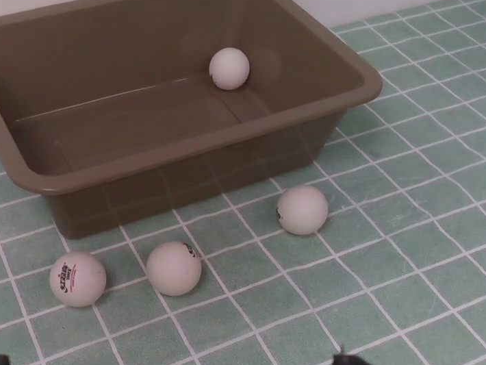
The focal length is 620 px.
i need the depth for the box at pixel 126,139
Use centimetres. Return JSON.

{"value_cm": 57.3}

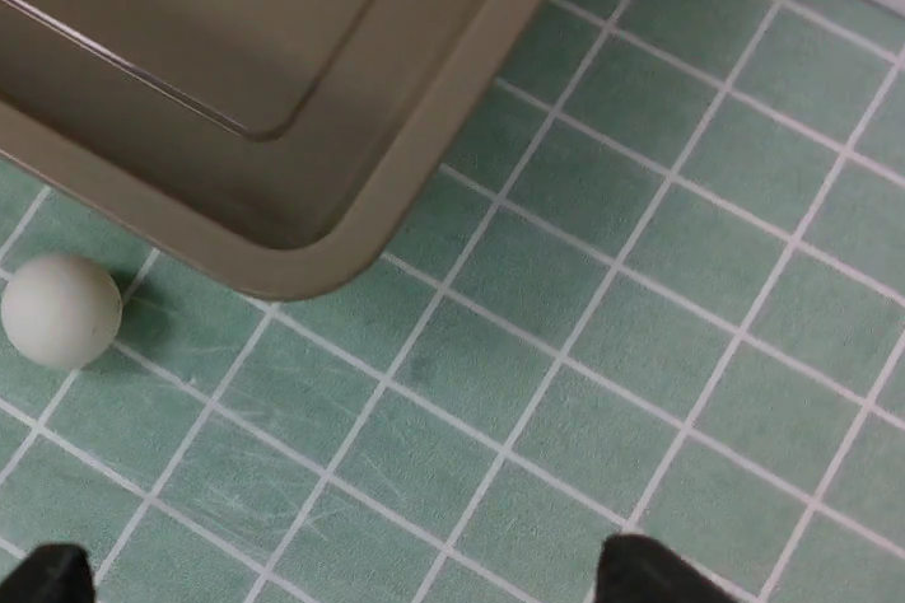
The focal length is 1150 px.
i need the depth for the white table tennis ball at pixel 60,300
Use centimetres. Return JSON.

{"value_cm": 37.8}

